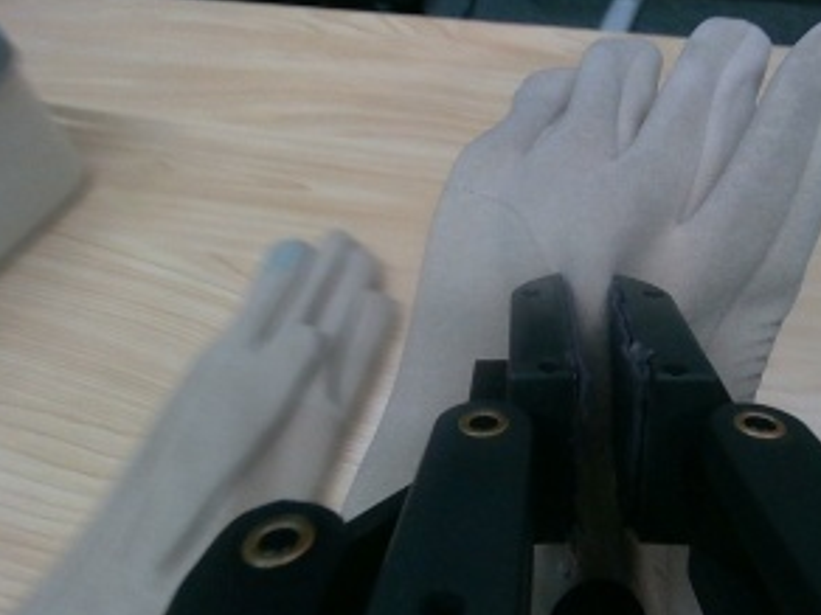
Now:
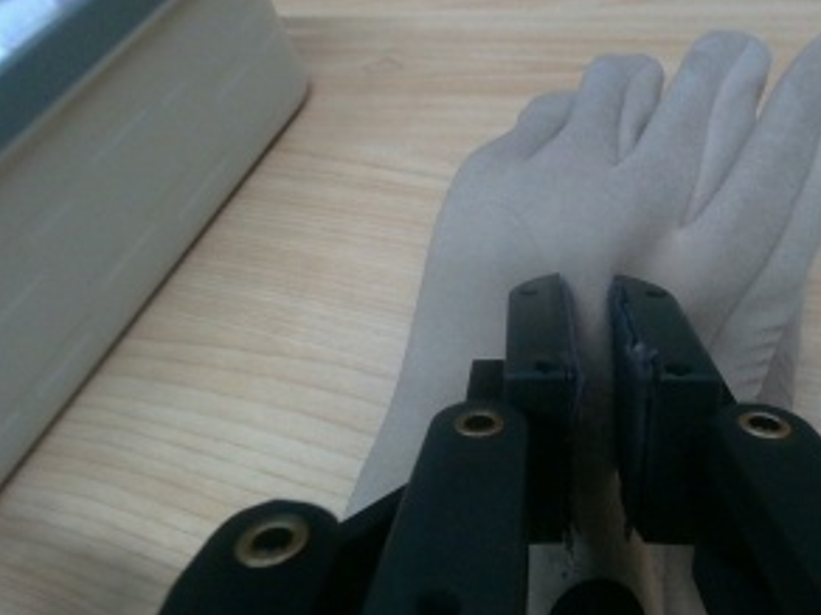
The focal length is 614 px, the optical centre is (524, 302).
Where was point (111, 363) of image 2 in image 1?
out of view
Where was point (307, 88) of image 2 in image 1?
[82, 178]
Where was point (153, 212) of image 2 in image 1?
out of view
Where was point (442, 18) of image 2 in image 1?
[213, 129]
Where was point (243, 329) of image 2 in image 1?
out of view
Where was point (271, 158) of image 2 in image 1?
[40, 239]
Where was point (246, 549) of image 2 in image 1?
on the gripper
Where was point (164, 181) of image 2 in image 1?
out of view
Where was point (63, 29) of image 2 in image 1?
out of view
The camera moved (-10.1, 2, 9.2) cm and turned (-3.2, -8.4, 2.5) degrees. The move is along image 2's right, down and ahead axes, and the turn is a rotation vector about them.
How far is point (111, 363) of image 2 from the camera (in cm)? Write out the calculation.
Match in image 1: out of view, so can't triangulate
Depth by eye ≈ 21.8 cm
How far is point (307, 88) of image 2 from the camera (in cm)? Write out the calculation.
Match in image 1: (82, 178)
Lens distortion: small
Corrected for the turn = (82, 178) rotated by (3.2, 8.4, -2.5) degrees = (197, 171)
Disparity in x = 197 - 307 = -110 px
Pixels from centre = 197 - 524 = -327 px
Depth = (focal length · move right - pixels from centre · move ahead) / disparity = (614 · (-10.1) - (-327) · 9.2) / (-110) = (-6201.4 - (-3008.4)) / (-110) = -3193 / (-110) = 29.0 cm
